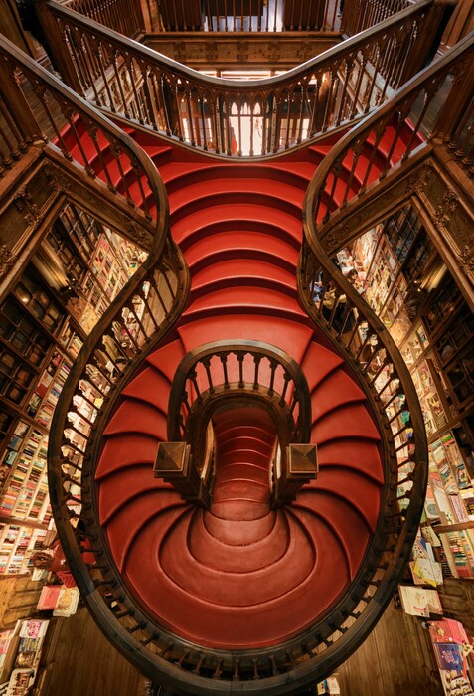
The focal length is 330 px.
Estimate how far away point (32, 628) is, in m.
4.133
